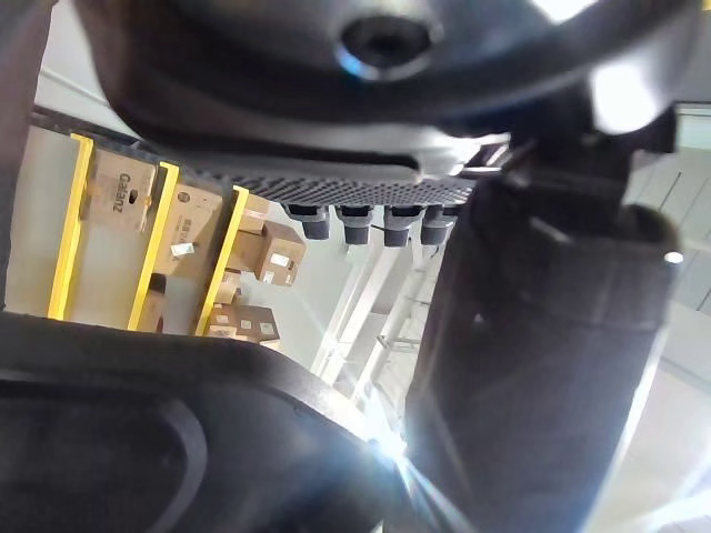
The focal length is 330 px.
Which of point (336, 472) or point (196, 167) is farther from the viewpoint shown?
point (336, 472)

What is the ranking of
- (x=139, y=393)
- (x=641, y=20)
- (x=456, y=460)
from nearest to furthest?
(x=641, y=20) → (x=456, y=460) → (x=139, y=393)

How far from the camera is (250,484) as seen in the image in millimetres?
92

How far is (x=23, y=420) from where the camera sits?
71 mm

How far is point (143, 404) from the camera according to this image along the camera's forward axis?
8.1 cm

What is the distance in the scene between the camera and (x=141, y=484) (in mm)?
79

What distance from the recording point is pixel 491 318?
0.047m

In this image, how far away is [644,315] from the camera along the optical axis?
40 millimetres

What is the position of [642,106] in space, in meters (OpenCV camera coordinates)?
(0.032, -0.021, 0.039)

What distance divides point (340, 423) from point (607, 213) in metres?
0.093

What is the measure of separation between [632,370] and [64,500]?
112 millimetres

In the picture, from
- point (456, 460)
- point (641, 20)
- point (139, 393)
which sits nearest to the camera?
point (641, 20)

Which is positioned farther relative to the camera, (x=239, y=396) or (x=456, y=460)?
(x=239, y=396)

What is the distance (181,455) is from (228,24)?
0.090m

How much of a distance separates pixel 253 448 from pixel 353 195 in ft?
0.236

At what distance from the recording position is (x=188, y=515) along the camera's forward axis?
85 mm

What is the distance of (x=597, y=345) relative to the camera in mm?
41

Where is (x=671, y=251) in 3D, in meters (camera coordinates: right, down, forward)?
(0.034, -0.004, 0.038)

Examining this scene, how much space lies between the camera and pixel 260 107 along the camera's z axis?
4.5 cm

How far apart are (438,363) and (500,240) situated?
0.074 feet

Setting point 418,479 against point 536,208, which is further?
point 418,479

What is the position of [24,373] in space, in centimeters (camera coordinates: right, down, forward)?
(-7.7, 2.0, 7.4)
